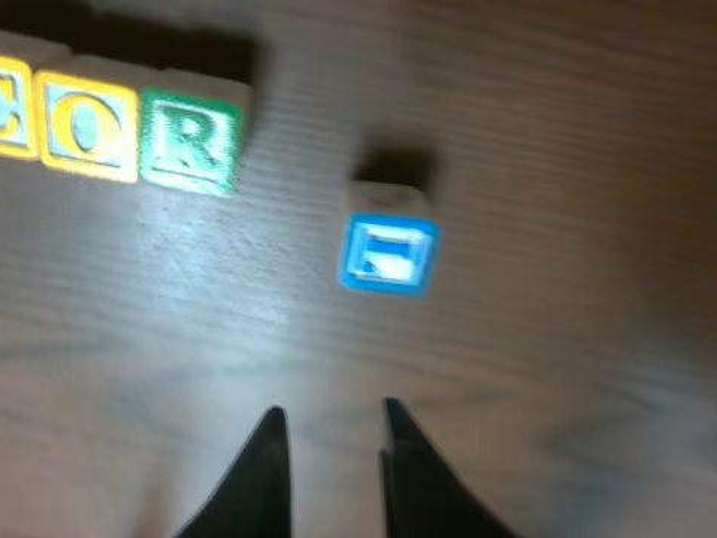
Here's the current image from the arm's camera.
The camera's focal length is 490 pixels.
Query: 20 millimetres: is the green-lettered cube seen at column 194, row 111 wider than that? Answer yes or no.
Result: Yes
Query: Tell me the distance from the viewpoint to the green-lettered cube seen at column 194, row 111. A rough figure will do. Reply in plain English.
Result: The green-lettered cube seen at column 194, row 111 lies at roughly 14 centimetres from the camera.
